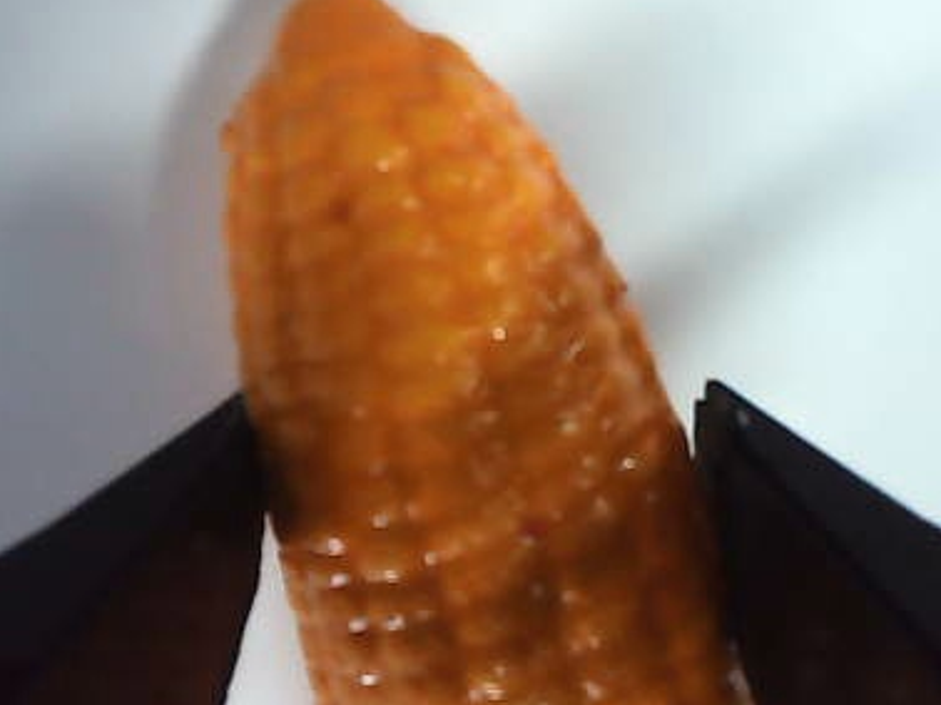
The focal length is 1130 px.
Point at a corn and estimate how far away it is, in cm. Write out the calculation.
Location: (456, 467)
Edges: (267, 462), (652, 359)
Size in pixels = sqrt((652 - 267)**2 + (462 - 359)**2) = 399 px
Physical size ~ 4.2 cm
Distance = focal length * physical size / size in pixels = 1130 * 4.2 / 399 = 11.9 cm
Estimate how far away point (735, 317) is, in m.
0.169
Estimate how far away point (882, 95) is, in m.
0.164
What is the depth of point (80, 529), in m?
0.095
